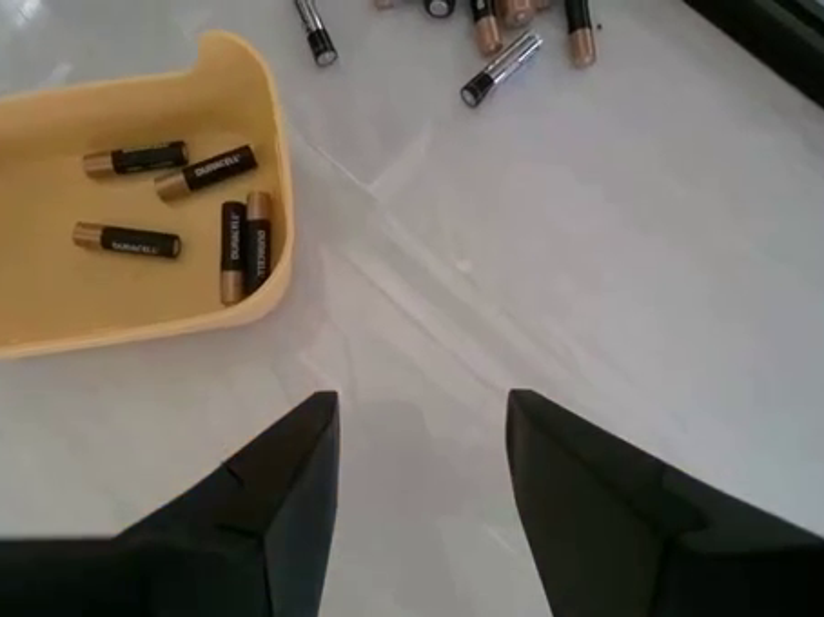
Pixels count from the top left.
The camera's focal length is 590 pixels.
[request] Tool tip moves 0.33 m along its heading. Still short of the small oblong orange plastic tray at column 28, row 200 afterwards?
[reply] no
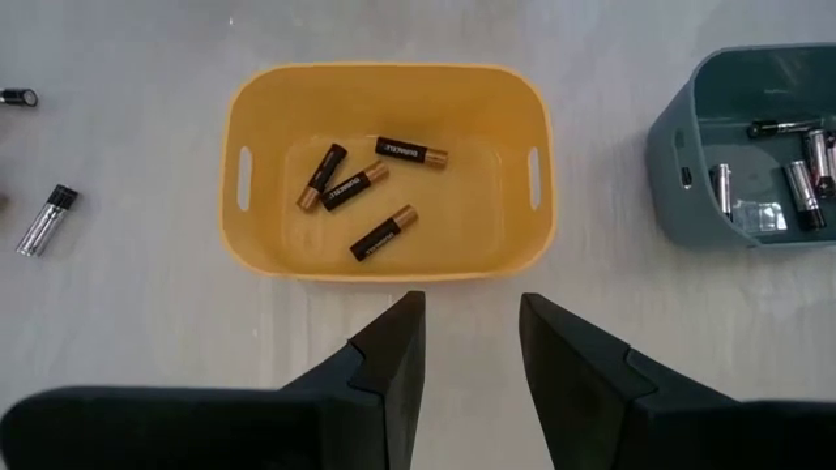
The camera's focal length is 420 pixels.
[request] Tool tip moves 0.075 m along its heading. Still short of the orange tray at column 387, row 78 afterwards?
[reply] yes
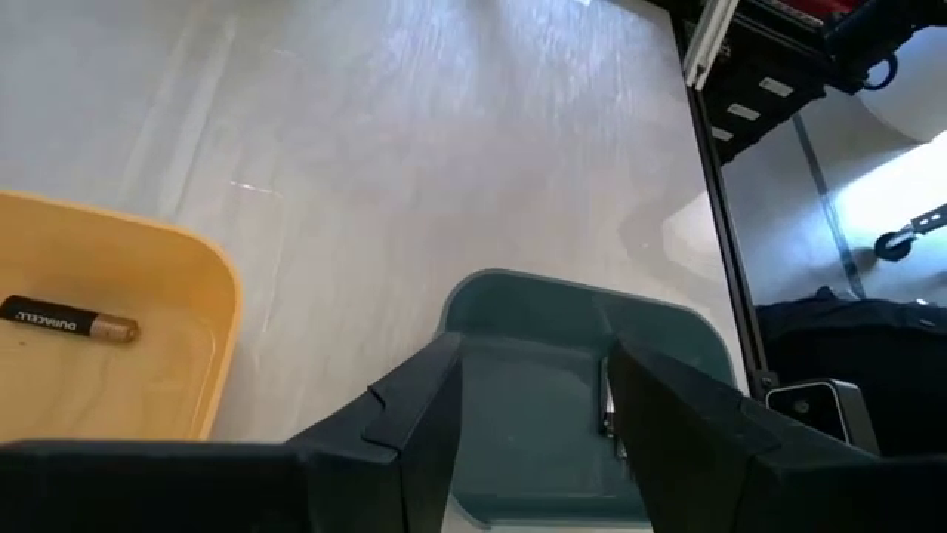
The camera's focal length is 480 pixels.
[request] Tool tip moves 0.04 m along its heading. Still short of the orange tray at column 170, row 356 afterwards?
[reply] yes
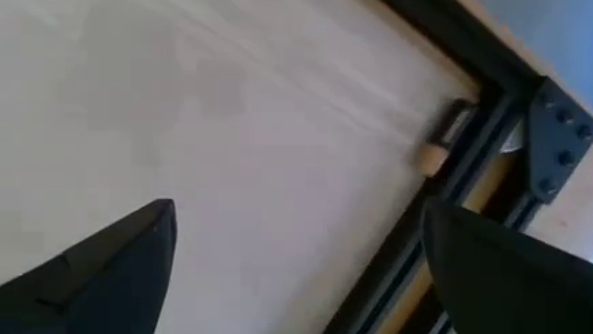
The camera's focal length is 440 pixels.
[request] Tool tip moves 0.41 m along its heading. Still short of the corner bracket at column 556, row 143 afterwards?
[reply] no
